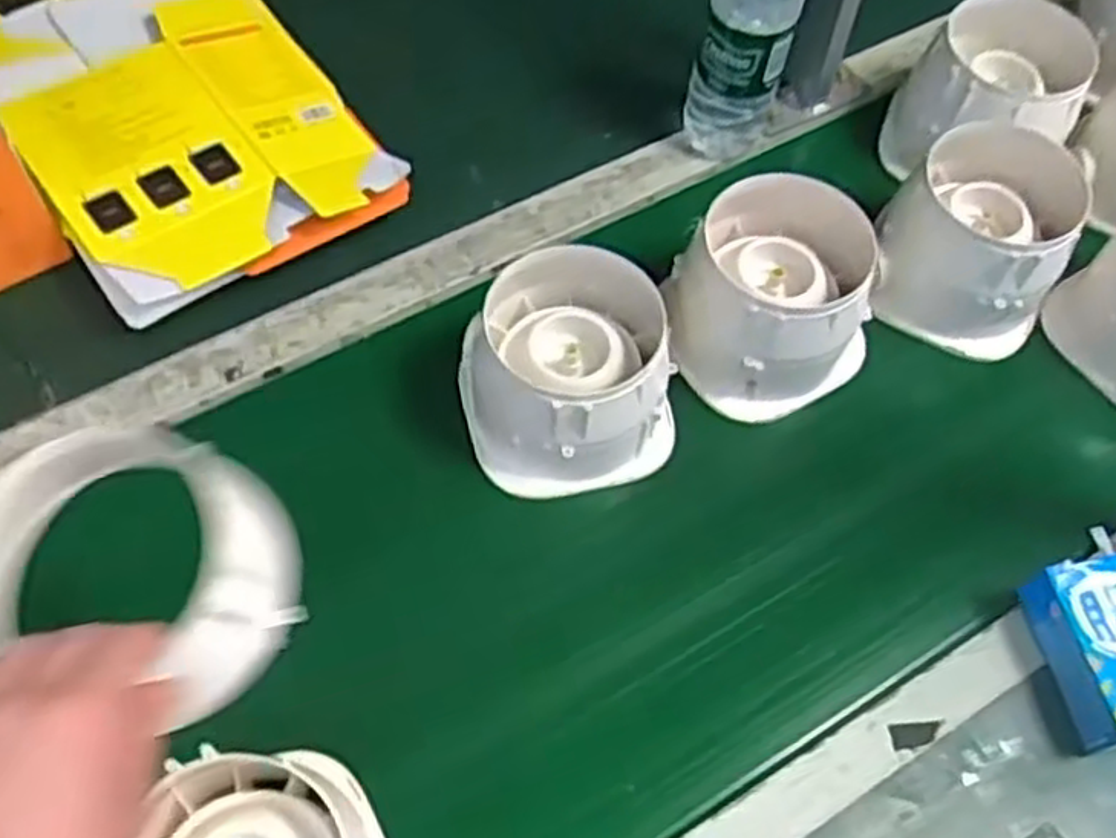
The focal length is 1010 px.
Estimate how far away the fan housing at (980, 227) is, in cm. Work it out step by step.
Edges: (1027, 128), (920, 341)
True size: about 17.2 cm
Size in the image = sqrt((1027 - 920)^2 + (341 - 128)^2) = 238 px
Depth = focal length * true size / size in the image = 1010 * 17.2 / 238 = 73.0 cm
